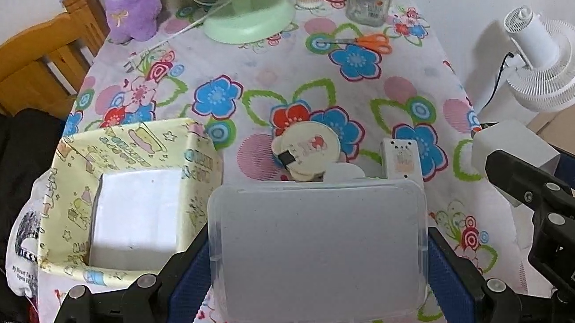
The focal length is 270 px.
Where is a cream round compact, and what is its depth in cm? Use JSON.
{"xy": [308, 146], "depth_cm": 32.6}
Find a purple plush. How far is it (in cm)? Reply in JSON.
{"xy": [133, 6], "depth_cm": 36.7}
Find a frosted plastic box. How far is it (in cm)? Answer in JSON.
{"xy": [300, 253], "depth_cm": 9.3}
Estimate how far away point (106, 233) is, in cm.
25.5
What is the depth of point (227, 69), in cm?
39.3
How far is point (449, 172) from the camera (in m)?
0.327
